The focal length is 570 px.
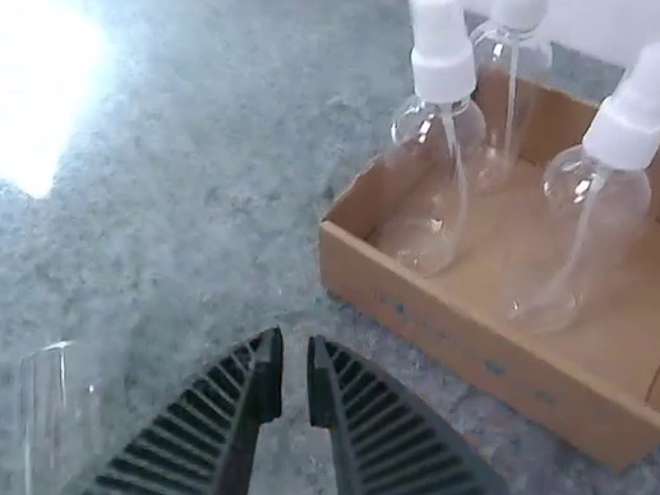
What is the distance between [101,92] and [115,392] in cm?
22.4

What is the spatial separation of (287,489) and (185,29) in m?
0.34

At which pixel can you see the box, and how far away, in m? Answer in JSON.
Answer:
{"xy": [479, 370], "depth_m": 0.244}

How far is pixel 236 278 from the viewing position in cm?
29.4

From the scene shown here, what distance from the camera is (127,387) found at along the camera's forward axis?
0.26 metres

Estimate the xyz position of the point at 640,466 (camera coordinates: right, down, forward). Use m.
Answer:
(0.128, 0.090, 0.239)

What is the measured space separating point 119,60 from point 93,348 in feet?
0.77

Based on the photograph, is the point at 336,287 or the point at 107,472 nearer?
the point at 107,472

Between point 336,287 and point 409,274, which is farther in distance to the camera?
point 336,287

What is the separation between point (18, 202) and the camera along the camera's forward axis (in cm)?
33.4

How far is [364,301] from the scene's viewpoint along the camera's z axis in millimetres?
274

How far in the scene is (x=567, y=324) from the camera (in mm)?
275

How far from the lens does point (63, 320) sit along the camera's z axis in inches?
11.09

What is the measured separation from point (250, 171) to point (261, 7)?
0.18 metres

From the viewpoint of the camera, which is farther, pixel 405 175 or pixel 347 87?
pixel 347 87

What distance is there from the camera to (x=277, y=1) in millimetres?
456

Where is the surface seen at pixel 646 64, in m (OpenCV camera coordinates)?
(0.098, -0.057, 0.175)

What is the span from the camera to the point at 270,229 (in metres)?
0.31
